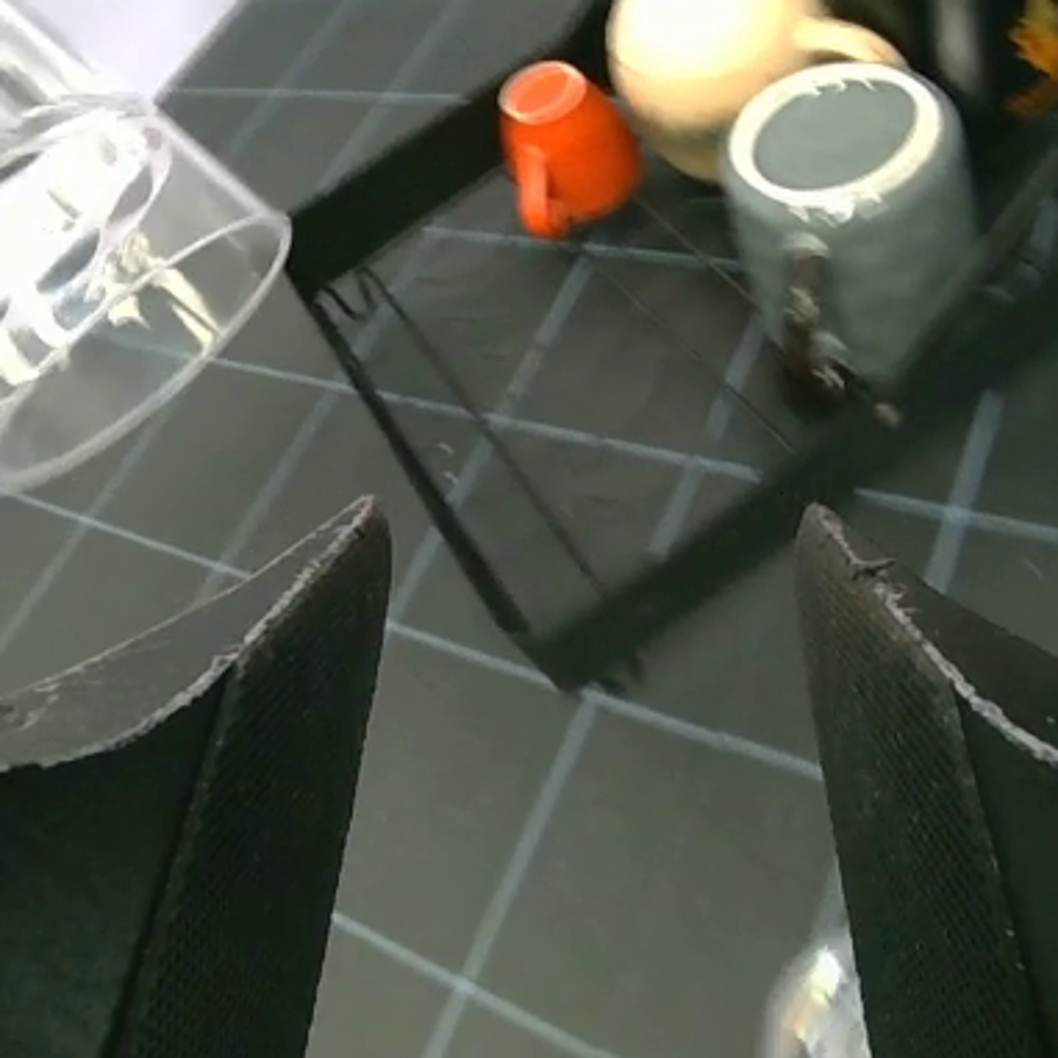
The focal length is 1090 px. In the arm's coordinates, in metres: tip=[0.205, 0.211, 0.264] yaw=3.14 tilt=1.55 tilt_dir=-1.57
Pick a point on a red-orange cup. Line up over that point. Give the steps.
Red-orange cup: pixel (565, 134)
Going straight down, the gripper lands at: (886, 944)
Gap right in the image ~ -0.083 m
Gap up in the image ~ 0.336 m
Image right, in the arm's axes = (cos(yaw), sin(yaw)) = (cos(3.14), sin(3.14)) = (-1.000, 0.002)
Image up, in the arm's axes = (-sin(yaw), cos(yaw)) = (-0.002, -1.000)
Move = gap right * image right + gap up * image up = -0.083 * (-1.000, 0.002) + 0.336 * (-0.002, -1.000) = (0.082, -0.336) m
New position = tip + move = (0.205, 0.211) + (0.082, -0.336) = (0.287, -0.125) m
Distance to move = sqrt(0.082**2 + (-0.336)**2) = 0.346 m
Already lined up (within 0.02 m)? 0.346 >= 0.02, so no
